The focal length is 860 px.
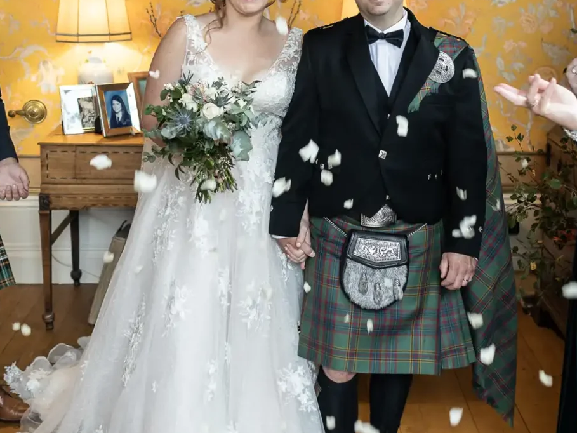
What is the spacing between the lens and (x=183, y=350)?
2.46 metres

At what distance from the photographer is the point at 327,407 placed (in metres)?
2.54

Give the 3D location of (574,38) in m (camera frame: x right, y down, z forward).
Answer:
(1.39, -0.87, 4.13)

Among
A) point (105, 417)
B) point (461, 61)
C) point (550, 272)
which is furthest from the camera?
point (550, 272)

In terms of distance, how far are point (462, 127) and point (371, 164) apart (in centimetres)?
27

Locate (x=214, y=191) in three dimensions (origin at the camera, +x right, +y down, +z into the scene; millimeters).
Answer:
(-210, -72, 2439)

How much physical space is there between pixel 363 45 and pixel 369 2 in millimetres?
115

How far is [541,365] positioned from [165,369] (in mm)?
1802

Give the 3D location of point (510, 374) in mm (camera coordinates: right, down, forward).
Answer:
(657, 467, 2593)

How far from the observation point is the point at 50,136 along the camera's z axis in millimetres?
3900

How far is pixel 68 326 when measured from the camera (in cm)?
399

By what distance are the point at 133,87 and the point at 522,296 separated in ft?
6.87

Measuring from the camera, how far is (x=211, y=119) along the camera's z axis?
236cm

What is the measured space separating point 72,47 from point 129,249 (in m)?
1.83

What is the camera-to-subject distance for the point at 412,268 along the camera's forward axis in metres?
2.40

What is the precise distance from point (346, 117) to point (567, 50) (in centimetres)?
227

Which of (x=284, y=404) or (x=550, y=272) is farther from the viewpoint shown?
(x=550, y=272)

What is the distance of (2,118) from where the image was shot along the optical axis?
3103 mm

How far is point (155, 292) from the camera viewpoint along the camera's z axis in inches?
101

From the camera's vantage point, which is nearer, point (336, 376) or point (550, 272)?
point (336, 376)

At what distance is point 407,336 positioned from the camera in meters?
2.44

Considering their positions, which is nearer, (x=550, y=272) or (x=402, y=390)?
(x=402, y=390)

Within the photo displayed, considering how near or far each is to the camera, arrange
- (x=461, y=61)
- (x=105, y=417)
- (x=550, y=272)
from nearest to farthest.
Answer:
1. (x=461, y=61)
2. (x=105, y=417)
3. (x=550, y=272)
